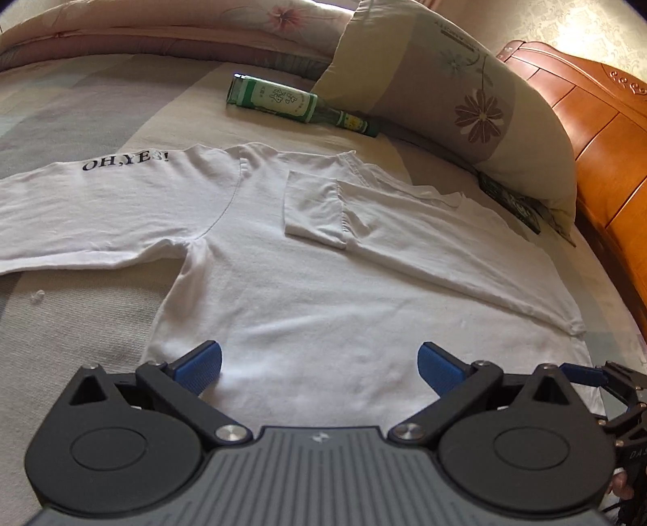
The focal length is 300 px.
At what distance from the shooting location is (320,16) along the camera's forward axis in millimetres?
508

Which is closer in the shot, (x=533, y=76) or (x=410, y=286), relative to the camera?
(x=410, y=286)

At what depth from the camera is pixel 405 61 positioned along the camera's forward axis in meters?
0.42

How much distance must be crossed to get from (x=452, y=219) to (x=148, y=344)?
1.117 ft

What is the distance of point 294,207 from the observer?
26.4 centimetres

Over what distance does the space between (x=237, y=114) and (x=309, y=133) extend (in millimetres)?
106

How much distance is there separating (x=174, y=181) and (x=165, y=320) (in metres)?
0.14

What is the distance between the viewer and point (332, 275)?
224 mm

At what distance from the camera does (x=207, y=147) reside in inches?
11.18

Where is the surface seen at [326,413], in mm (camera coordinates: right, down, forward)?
(2, 81, 150)

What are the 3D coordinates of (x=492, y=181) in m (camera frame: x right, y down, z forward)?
(0.343, -0.168, 0.529)

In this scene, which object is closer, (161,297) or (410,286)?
(161,297)

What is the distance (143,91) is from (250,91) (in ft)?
0.59

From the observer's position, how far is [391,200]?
32.4 centimetres

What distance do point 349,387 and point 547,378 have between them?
11.6cm

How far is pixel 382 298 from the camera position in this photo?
0.23 m

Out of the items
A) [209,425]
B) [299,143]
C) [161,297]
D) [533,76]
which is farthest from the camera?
[533,76]

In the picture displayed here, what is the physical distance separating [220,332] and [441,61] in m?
0.55

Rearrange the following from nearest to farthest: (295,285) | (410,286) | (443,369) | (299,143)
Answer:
(443,369), (295,285), (410,286), (299,143)

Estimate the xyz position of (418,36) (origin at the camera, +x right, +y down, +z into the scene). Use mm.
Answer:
(173, -411, 413)

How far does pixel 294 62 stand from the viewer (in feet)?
2.00

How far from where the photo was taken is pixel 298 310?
0.631ft
